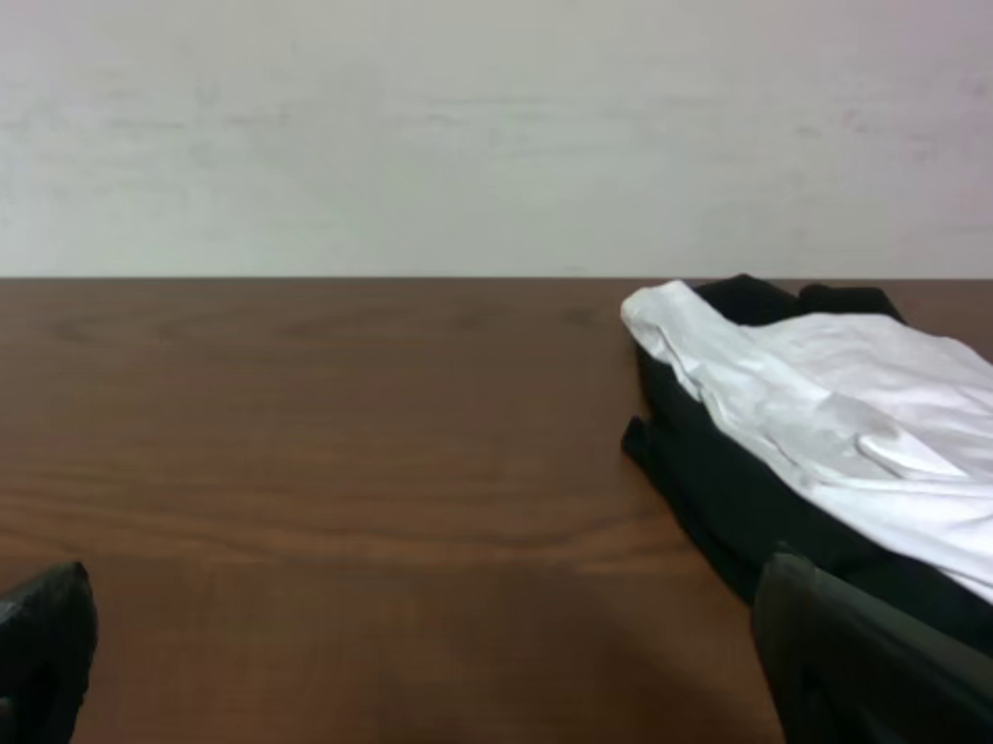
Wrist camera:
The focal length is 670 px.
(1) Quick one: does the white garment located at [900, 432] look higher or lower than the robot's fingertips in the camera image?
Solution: Higher
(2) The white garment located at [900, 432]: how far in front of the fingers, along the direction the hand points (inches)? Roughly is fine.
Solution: 9 in
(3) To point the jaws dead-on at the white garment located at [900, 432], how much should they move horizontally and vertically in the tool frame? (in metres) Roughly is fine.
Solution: Right by 0.25 m, down by 0.10 m
